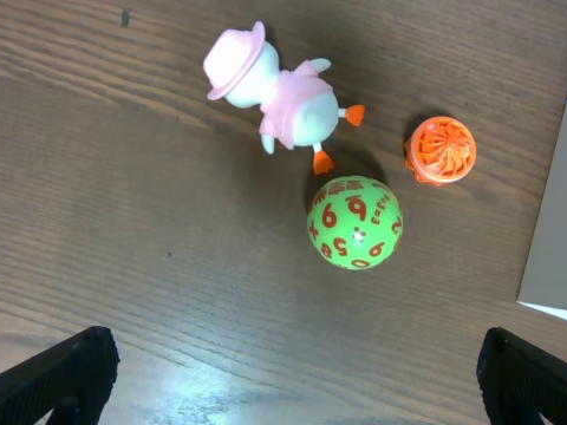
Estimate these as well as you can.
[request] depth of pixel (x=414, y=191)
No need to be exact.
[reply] 31 cm
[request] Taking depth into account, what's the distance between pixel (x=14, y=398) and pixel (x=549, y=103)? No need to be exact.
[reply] 41 cm
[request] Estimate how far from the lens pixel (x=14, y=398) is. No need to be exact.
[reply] 7 cm
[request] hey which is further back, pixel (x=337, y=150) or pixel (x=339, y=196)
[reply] pixel (x=337, y=150)
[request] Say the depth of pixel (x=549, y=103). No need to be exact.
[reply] 33 cm
